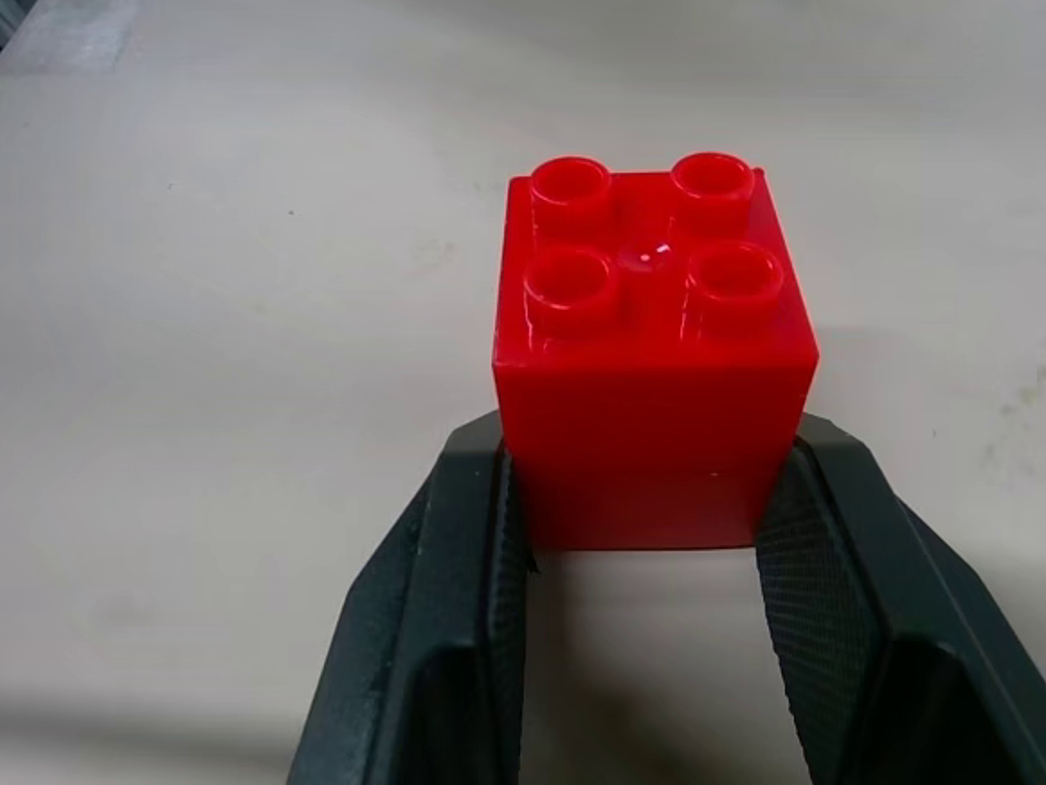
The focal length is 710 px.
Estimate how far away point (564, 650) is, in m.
0.090
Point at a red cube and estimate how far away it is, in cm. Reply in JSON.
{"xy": [654, 348], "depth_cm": 6.9}
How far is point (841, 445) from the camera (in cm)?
7.8
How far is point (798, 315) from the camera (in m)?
0.071
